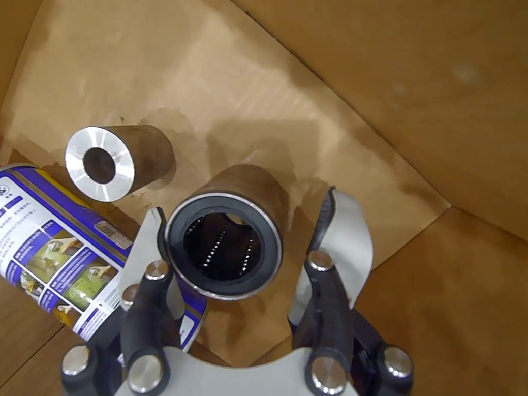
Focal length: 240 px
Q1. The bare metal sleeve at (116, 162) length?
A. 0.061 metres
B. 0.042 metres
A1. A

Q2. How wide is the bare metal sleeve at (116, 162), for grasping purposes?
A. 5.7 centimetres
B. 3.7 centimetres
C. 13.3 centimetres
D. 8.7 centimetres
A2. B

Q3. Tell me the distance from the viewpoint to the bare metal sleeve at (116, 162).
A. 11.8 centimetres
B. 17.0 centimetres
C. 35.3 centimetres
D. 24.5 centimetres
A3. A

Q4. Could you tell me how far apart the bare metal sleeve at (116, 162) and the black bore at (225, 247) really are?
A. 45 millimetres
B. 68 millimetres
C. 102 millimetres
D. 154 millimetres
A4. B

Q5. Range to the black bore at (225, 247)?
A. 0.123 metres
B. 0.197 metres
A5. A

